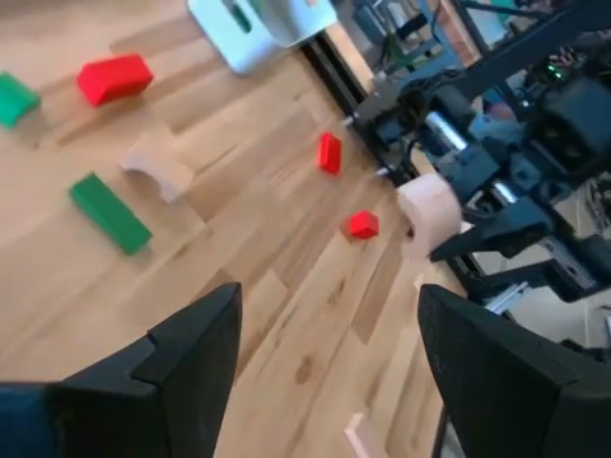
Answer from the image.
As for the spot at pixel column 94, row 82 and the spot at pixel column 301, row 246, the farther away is the spot at pixel column 301, row 246.
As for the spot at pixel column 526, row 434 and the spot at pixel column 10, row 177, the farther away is the spot at pixel column 10, row 177.
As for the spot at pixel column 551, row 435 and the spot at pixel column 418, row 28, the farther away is the spot at pixel column 418, row 28.
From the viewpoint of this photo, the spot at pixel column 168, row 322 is 8.0cm away.
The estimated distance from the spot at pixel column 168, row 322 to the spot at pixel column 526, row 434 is 6.6cm.
